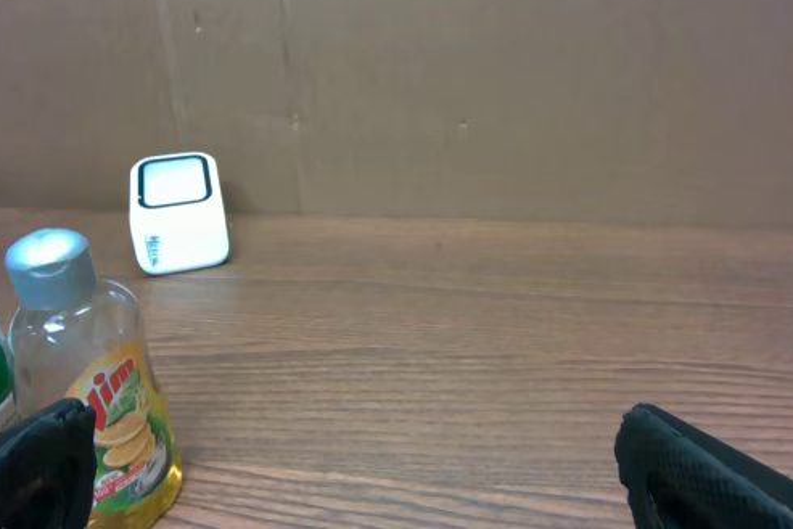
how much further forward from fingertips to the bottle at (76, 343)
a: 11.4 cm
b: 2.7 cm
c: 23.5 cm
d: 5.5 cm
a

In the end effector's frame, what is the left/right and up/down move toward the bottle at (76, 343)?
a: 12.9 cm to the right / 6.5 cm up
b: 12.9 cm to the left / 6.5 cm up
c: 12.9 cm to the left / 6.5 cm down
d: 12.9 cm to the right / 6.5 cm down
c

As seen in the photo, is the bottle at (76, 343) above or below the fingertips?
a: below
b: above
b

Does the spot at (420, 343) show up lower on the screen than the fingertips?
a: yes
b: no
b

